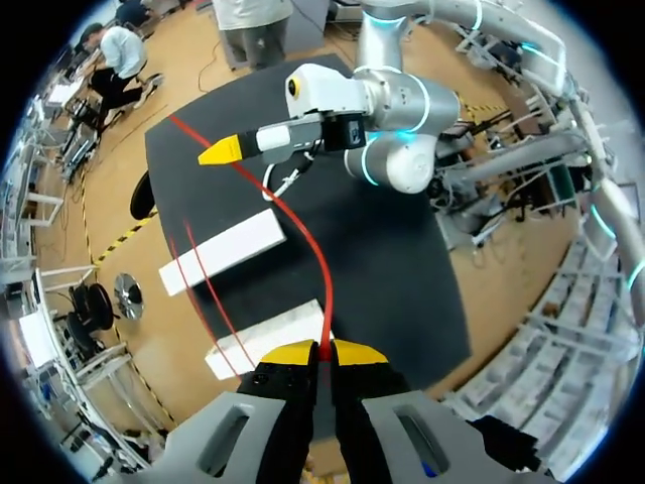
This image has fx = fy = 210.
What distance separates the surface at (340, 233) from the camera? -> The surface at (340, 233) sits about 50.8 cm away.
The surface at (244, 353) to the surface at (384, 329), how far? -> It comes to 35.7 cm.
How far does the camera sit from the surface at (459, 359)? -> 57.2 cm from the camera.
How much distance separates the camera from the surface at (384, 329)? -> Roughly 52.9 cm.
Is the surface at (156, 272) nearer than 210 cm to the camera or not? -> Yes.
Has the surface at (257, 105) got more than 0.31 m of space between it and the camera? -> Yes.
